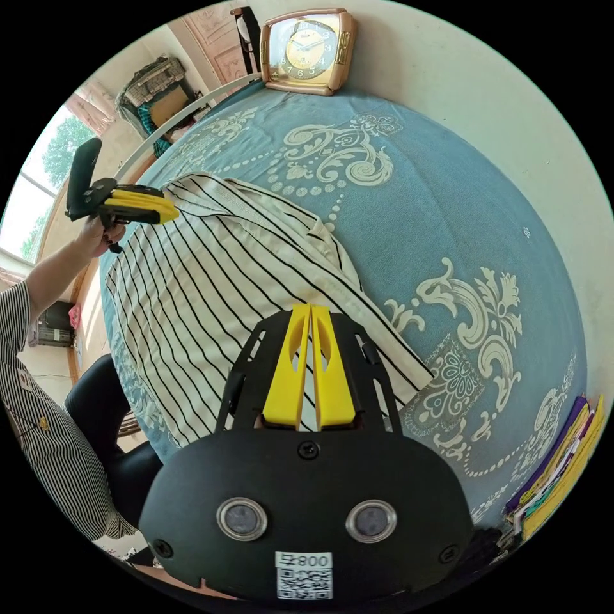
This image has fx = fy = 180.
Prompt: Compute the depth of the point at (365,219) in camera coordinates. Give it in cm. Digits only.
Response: 20.9

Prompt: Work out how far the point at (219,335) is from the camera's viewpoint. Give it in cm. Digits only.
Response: 20.6

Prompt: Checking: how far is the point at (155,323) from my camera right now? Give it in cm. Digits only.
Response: 22.9

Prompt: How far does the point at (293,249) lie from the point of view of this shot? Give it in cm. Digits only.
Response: 20.4

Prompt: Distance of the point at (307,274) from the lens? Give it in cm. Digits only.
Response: 19.8

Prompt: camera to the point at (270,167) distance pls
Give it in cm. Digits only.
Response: 24.8

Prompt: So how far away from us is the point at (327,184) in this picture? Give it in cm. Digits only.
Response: 22.5

